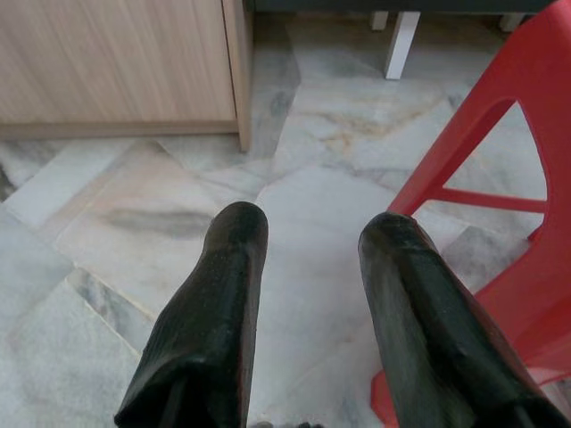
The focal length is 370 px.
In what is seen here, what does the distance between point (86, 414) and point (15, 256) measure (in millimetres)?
318

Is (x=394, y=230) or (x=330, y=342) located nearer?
(x=394, y=230)

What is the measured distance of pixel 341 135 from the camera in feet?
2.734

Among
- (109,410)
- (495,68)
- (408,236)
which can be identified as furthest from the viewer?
(109,410)

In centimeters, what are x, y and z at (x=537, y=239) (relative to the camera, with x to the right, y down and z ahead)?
(17.3, 2.0, 25.5)

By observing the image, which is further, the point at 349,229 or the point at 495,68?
the point at 349,229

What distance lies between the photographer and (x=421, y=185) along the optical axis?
50.2cm

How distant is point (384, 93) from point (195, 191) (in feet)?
1.770

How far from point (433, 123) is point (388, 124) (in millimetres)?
108

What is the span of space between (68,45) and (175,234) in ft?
1.157

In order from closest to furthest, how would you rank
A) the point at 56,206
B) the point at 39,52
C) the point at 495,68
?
the point at 495,68
the point at 39,52
the point at 56,206

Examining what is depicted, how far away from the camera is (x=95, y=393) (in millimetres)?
519

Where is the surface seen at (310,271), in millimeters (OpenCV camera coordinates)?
(32, 105, 631)

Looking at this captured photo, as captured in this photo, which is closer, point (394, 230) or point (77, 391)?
point (394, 230)

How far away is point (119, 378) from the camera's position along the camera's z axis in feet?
1.741

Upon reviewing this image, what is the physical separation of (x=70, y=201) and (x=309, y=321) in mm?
520

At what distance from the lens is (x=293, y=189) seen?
736mm

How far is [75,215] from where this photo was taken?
0.690 metres

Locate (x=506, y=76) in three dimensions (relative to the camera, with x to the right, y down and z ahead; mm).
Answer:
(194, -122, 327)

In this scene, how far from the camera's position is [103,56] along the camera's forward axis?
1.937 feet

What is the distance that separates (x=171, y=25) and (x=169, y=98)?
5.63 inches

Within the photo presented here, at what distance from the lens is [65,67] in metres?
0.602

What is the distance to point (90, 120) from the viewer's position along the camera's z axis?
0.701 m
